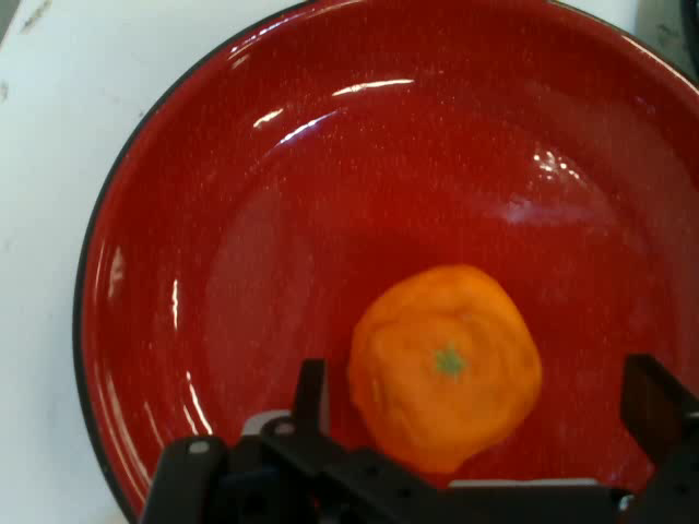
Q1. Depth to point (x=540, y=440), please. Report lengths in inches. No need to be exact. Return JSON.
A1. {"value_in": 9}

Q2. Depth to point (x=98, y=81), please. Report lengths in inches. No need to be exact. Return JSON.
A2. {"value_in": 11}

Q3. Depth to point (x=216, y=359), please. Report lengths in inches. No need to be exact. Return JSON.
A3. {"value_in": 10}

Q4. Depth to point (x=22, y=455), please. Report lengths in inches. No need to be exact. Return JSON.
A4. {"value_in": 9}

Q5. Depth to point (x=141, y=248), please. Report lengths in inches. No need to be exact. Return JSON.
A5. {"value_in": 10}

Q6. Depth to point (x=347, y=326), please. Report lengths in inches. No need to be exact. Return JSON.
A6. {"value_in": 10}

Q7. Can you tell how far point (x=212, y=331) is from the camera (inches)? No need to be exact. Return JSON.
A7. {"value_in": 10}

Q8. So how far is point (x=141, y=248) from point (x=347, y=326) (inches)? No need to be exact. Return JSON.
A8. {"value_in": 3}

